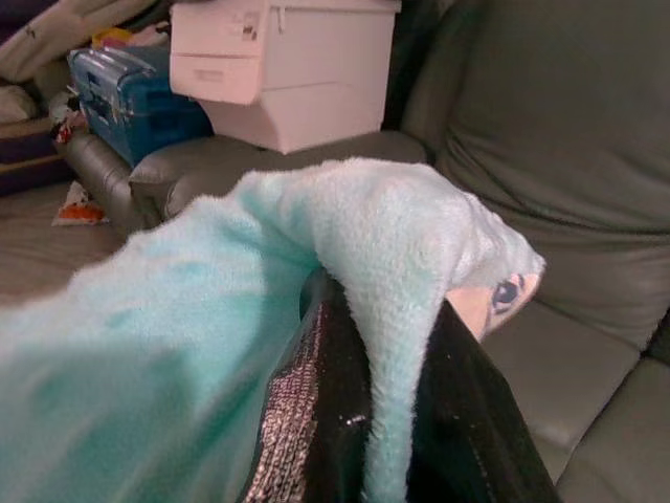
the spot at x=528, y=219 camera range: 834 millimeters
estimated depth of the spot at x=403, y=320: 63 millimeters
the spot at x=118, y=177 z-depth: 1228 millimeters
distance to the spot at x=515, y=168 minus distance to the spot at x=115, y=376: 735 millimeters
